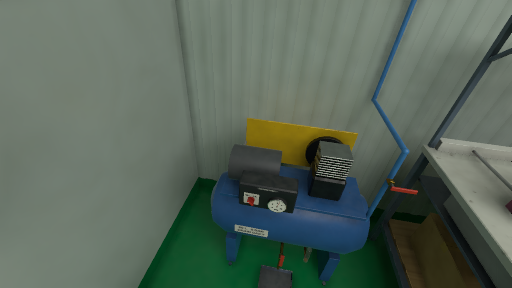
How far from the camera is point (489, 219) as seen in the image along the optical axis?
0.80 m

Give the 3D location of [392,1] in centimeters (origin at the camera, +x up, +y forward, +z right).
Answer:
(64.6, 100.0, 61.9)

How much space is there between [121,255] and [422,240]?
63.02 inches

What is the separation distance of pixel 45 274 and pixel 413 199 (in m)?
2.06

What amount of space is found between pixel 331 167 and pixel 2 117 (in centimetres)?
107.2

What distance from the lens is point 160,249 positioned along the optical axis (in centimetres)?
141.1

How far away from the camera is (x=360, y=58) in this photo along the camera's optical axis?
1160mm

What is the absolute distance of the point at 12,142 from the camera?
546mm

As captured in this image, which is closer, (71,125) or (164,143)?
(71,125)

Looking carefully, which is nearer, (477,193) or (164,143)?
(477,193)

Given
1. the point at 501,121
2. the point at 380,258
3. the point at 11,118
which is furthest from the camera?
the point at 380,258

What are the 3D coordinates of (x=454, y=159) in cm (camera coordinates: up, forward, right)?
(-7.6, 107.8, 97.0)

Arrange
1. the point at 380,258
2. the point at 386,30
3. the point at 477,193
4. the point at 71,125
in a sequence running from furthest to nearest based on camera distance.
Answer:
the point at 380,258
the point at 386,30
the point at 477,193
the point at 71,125

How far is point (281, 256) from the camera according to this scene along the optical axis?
1107 millimetres

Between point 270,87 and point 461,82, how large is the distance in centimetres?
99.2

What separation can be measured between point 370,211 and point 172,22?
1.38 m

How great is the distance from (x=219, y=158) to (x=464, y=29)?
158.1 centimetres

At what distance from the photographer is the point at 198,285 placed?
1.33 metres

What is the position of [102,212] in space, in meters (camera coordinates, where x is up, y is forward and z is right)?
(-0.272, 0.875, -0.609)

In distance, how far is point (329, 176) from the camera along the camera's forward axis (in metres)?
1.04

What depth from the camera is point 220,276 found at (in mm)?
1375

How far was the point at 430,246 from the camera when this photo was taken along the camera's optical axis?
1.19 meters

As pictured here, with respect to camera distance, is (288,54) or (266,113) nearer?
(288,54)
